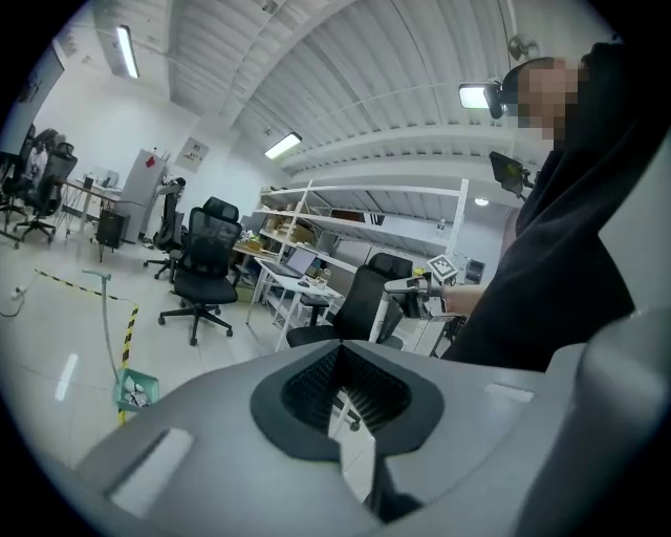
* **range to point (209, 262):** 1260 mm
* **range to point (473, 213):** 3257 mm
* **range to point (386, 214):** 2060 mm
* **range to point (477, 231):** 3190 mm
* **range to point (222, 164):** 2514 mm
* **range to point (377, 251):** 3194 mm
